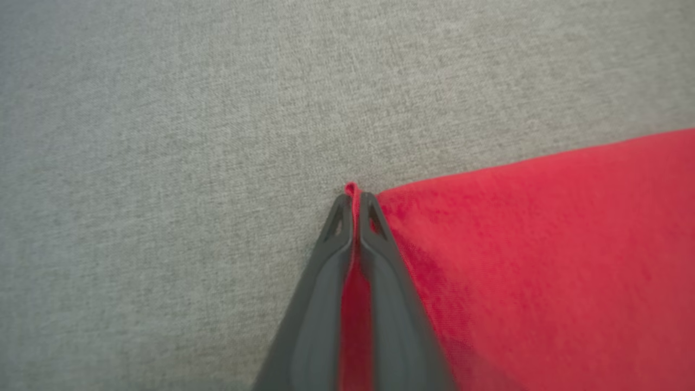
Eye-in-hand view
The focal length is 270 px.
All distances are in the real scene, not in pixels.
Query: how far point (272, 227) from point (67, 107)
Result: approx. 120 mm
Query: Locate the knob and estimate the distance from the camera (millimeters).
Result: can't see any knob
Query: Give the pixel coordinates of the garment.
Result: (543, 261)
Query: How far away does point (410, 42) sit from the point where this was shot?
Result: approx. 109 mm
